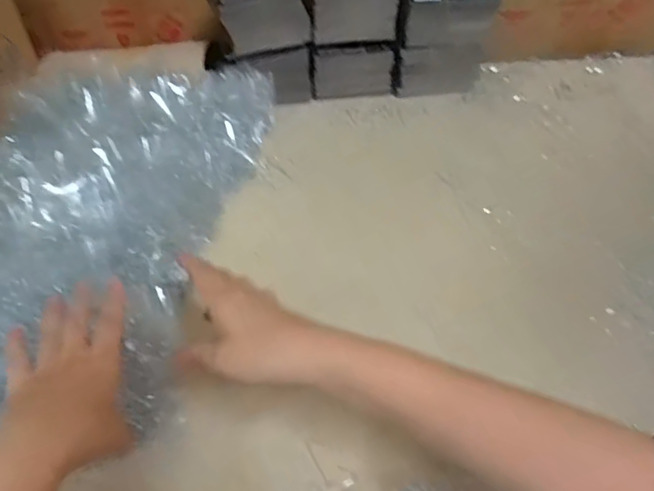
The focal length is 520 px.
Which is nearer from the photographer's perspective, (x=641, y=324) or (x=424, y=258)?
(x=641, y=324)

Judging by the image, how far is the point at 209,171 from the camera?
0.533m

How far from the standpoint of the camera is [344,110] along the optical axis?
70.1cm

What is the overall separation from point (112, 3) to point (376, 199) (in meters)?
0.467

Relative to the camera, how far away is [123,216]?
488 millimetres

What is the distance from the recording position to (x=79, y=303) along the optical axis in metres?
0.380

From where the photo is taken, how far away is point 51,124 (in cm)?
58.4

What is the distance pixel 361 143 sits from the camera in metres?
0.656

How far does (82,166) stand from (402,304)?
0.366 meters

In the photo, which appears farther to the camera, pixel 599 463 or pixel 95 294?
pixel 95 294

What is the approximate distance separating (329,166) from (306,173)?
1.16 inches

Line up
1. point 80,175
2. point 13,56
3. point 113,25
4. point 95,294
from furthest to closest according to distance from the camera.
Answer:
point 113,25 > point 13,56 > point 80,175 > point 95,294

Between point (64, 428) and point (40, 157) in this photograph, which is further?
point (40, 157)

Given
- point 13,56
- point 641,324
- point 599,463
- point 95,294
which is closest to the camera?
point 599,463

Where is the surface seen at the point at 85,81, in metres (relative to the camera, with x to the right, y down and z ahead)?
(-0.312, -0.211, 0.643)

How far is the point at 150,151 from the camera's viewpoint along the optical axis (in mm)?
562

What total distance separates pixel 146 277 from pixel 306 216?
201mm

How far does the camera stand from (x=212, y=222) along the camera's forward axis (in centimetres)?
52.7

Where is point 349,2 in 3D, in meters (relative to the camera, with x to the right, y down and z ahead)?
(0.024, -0.292, 0.633)

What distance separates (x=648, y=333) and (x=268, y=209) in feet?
1.201

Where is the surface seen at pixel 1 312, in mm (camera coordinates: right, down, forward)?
(-266, 54, 401)

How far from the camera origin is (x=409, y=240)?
564mm

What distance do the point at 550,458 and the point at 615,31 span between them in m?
0.727
